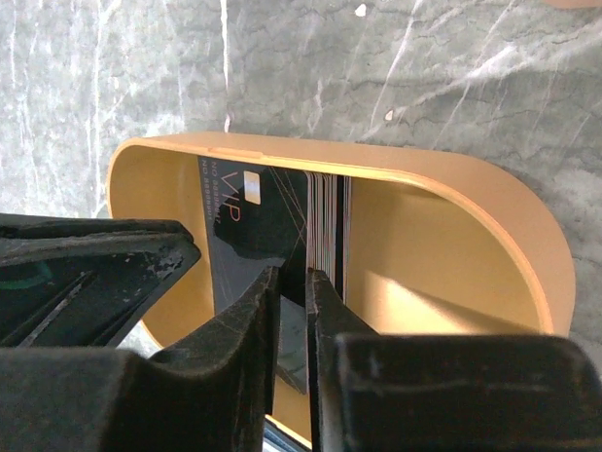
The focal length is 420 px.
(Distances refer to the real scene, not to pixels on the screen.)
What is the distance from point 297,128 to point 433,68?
60 mm

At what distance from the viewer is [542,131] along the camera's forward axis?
11.3 cm

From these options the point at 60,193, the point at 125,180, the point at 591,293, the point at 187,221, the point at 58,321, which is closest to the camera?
the point at 591,293

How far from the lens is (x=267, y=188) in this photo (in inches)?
5.69

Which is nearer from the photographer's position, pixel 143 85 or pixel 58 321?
pixel 58 321

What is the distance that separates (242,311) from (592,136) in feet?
0.325

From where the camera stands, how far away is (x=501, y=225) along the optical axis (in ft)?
0.278

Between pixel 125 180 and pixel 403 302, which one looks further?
pixel 125 180

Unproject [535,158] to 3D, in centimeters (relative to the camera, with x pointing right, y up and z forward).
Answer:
(6.6, 1.9, 11.6)

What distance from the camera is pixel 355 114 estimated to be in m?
0.151

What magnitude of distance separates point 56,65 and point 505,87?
0.993 feet

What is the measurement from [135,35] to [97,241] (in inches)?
5.44

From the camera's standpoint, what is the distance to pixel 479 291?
0.446ft

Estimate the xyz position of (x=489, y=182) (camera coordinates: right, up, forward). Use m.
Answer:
(0.046, 0.011, 0.102)

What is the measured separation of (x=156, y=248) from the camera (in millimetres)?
153

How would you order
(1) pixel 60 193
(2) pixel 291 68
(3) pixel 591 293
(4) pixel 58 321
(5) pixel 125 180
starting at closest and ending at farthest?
(3) pixel 591 293
(4) pixel 58 321
(2) pixel 291 68
(5) pixel 125 180
(1) pixel 60 193

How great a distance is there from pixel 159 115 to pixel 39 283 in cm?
12.3

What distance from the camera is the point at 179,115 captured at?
0.219 meters

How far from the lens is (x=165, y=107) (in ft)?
0.739

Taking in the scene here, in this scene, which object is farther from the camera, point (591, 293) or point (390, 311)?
point (390, 311)

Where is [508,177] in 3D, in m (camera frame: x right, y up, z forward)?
(0.055, 0.013, 0.110)

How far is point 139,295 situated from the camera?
0.156 m

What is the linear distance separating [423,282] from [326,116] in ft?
0.232
